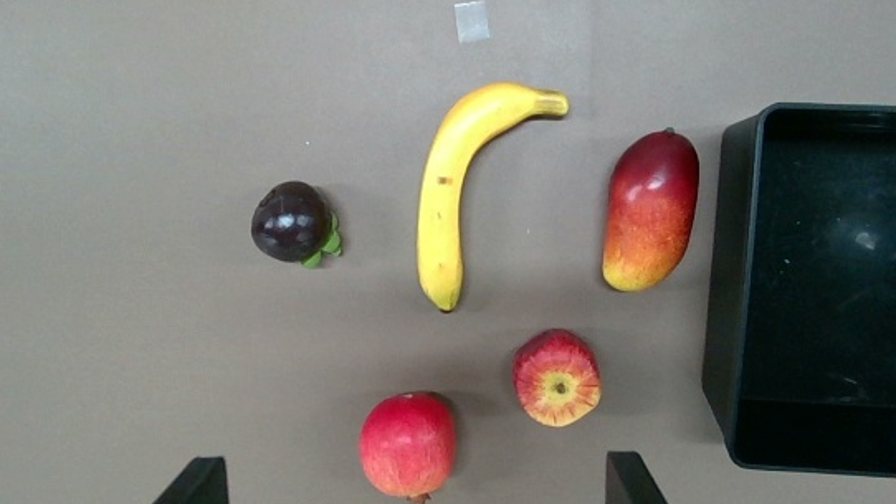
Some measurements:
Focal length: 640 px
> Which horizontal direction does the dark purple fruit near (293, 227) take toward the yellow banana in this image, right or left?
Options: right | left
right
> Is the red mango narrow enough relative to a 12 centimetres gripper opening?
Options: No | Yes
Yes
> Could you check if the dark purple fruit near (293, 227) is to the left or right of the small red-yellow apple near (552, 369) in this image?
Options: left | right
left
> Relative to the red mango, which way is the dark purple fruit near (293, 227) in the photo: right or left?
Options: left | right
left
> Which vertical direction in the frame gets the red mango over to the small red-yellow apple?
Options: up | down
down
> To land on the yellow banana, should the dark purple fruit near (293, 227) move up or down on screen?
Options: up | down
up
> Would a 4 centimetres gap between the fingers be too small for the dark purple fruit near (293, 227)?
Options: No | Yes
Yes
